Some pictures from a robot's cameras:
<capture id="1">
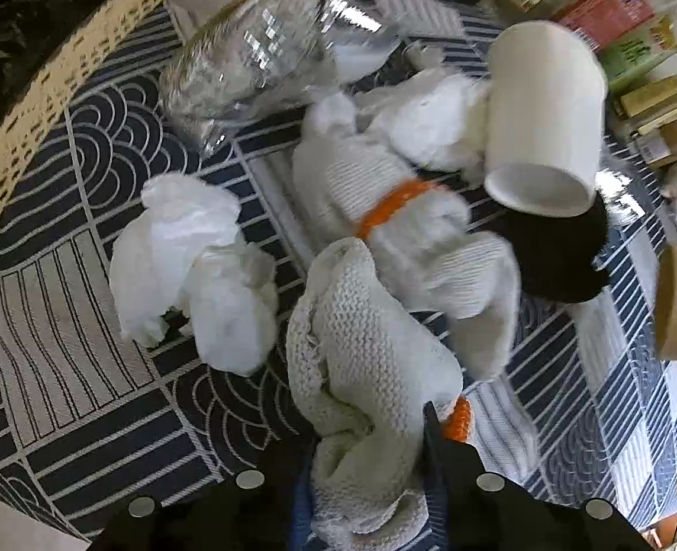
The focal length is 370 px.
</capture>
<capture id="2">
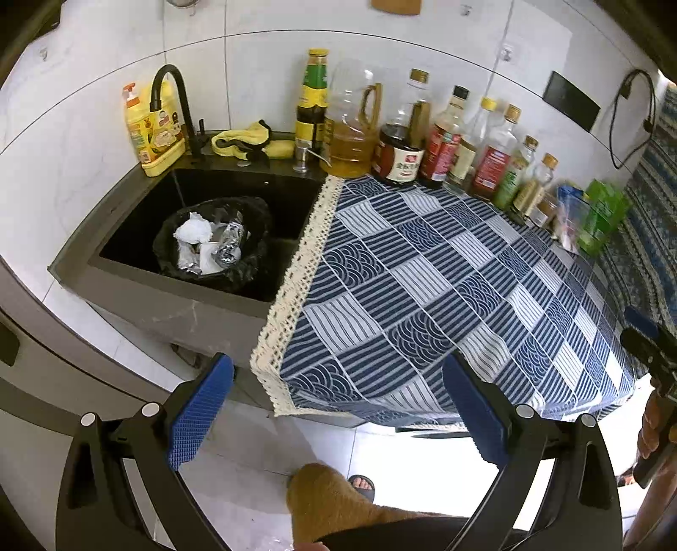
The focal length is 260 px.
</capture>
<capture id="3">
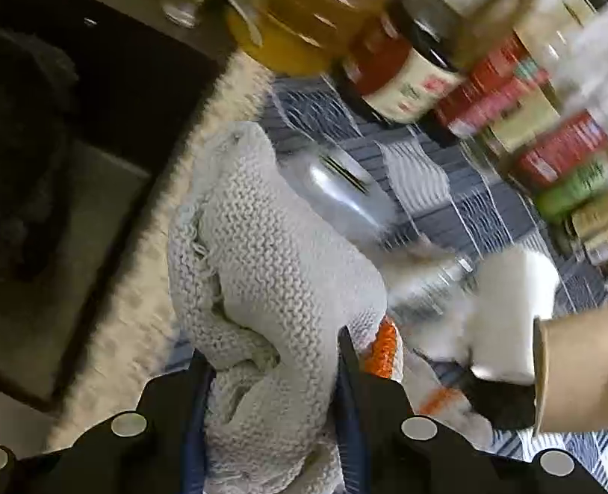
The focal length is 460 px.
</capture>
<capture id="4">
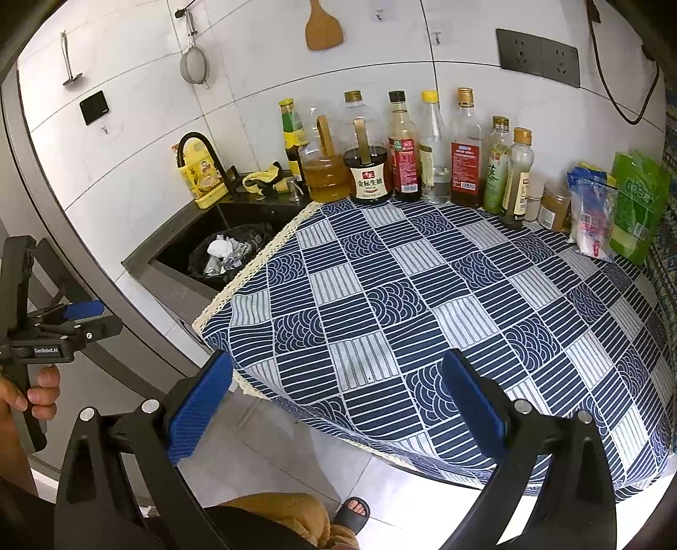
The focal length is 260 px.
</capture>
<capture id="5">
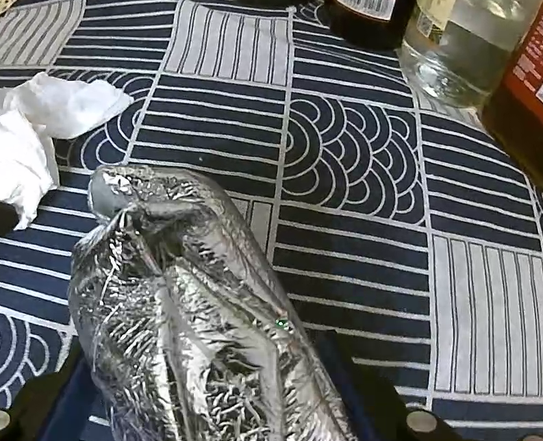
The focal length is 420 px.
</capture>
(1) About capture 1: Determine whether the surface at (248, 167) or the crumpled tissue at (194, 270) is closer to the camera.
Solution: the crumpled tissue at (194, 270)
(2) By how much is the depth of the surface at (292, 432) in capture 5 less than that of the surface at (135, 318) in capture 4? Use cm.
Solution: 63.8 cm
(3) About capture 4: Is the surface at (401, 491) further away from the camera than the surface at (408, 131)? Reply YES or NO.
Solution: YES
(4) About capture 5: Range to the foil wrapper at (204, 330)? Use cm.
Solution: roughly 8.2 cm
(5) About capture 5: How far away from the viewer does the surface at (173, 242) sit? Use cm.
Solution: roughly 9.3 cm
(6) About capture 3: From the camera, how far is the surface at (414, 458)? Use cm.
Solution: roughly 7.3 cm
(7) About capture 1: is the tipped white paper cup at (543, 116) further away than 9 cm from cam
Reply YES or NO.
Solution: YES
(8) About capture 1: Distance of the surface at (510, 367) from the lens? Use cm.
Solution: roughly 18.2 cm
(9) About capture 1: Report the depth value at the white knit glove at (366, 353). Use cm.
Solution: roughly 9.9 cm
